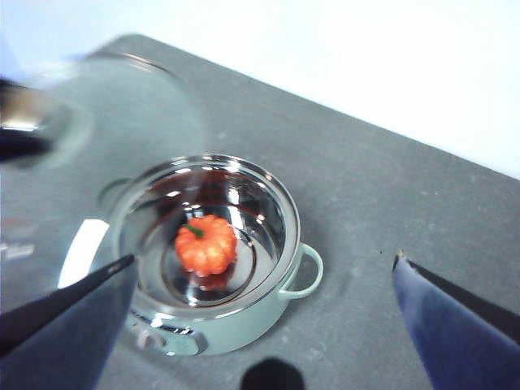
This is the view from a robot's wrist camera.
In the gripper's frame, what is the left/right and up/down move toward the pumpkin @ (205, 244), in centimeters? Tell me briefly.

Shift 7.6 cm to the left and 15.4 cm down.

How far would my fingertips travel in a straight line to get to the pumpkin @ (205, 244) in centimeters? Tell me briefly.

Measured from the fingertips, the pumpkin @ (205, 244) is 33.9 cm away.

